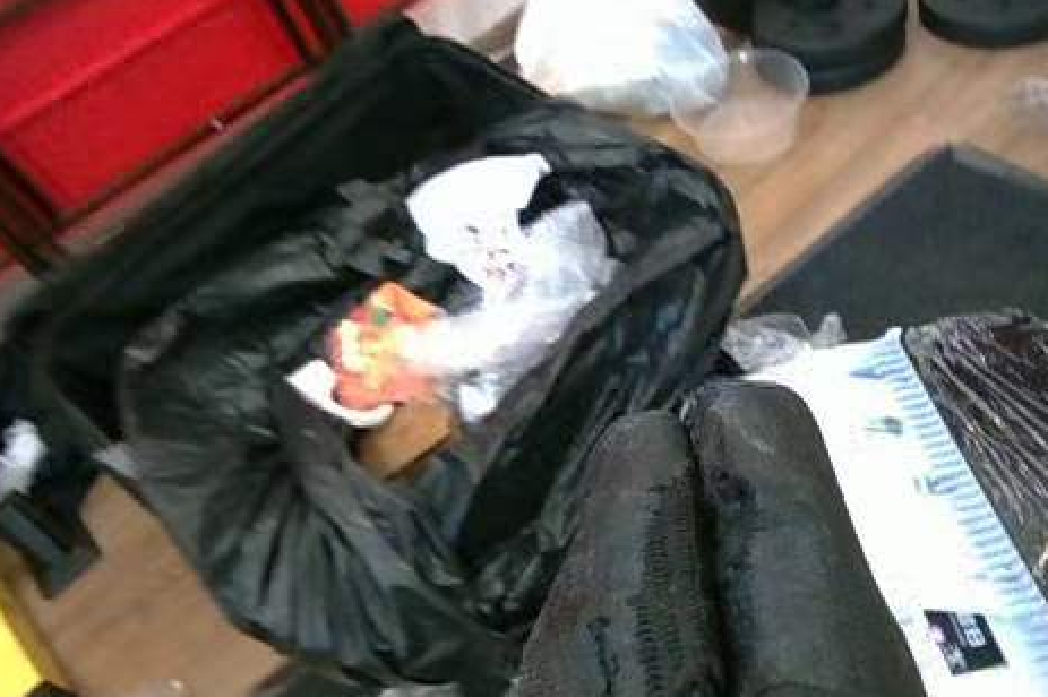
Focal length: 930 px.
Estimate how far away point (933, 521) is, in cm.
52.4
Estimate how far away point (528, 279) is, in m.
0.773
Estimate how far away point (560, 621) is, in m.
0.068
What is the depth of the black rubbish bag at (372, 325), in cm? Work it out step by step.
Real span ≈ 49.9 cm
Edges: (204, 579), (531, 87)
Span in the image = √((531 − 204)² + (579 − 87)²) = 591 px
Depth = focal length × real span / span in the image = 930 × 49.9 / 591 = 78.5 cm
